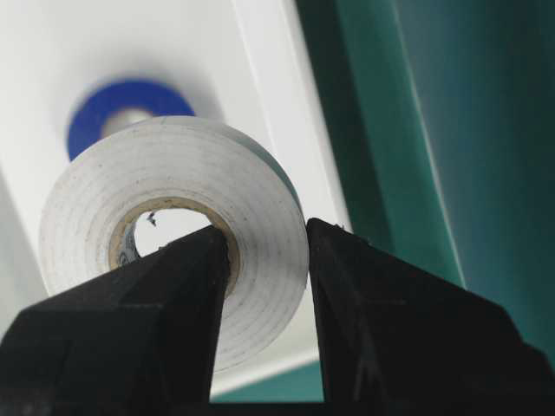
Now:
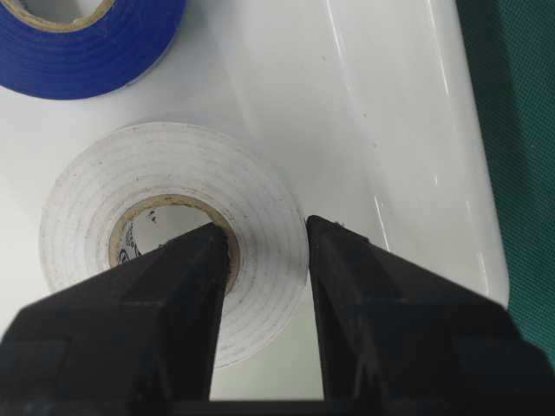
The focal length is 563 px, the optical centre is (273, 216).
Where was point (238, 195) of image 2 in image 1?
moved
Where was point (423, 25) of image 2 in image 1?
[315, 181]
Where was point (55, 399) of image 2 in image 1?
on the gripper
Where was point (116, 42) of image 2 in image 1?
hidden
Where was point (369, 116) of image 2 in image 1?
hidden
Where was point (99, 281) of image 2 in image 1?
on the gripper
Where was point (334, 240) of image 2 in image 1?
on the gripper
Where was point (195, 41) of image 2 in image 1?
hidden
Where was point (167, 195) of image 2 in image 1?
moved
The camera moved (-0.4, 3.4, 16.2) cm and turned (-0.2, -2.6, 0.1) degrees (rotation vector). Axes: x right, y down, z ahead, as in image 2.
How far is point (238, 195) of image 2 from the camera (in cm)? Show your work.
In image 1: it moved, so can't triangulate
Depth by eye ≈ 13.4 cm
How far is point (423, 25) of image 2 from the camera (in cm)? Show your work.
In image 1: (315, 181)
Lens distortion: small
Corrected for the turn = (315, 181) rotated by (0.2, 2.6, -0.1) degrees = (341, 179)
Shift in y = 179 − 25 = 154 px
Pixels from centre = 179 − 216 = -37 px
Depth = (focal length × move down − pixels from centre × move ahead) ÷ shift = (563 × 3.4 − (-37) × 16.2) ÷ 154 = (1914.2 − (-599.4)) ÷ 154 = 2513.6 ÷ 154 = 16.3 cm
